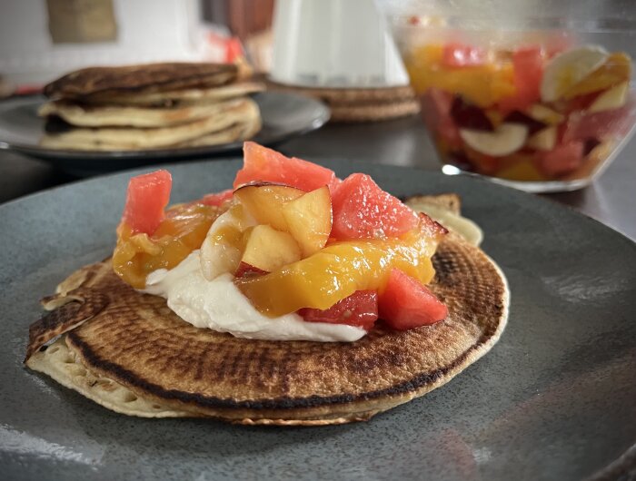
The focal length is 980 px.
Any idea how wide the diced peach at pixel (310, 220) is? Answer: 14 millimeters
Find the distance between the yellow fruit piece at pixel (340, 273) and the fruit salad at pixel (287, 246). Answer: 19 millimeters
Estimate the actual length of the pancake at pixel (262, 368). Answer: 136 millimeters
